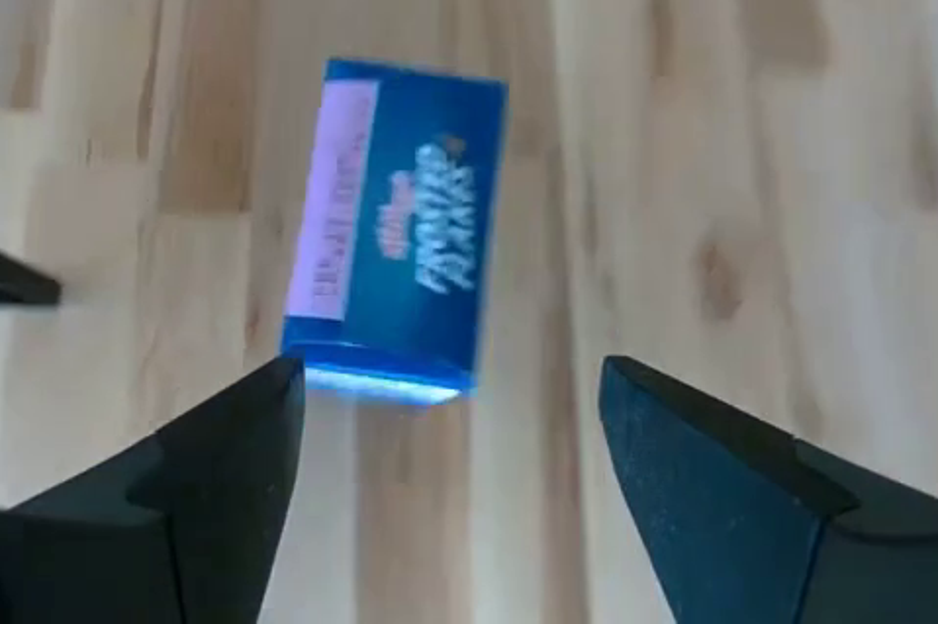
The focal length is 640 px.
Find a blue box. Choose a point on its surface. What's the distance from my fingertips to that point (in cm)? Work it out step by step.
Where the fingertips would meet: at (463, 387), depth: about 11.0 cm
Blue box: at (388, 278), depth: about 13.6 cm
Forward = object depth - fingertip depth = 13.6 - 11.0 = 2.6 cm
Right of the fingertips: about -1.3 cm
Down from the fingertips: about -1.9 cm
Total distance = sqrt(forward^2 + right^2 + down^2) = sqrt(2.6^2 + (-1.3)^2 + (-1.9)^2) = 3.5 cm
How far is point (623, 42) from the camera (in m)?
0.291
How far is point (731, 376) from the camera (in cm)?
25.9
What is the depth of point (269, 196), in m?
0.263
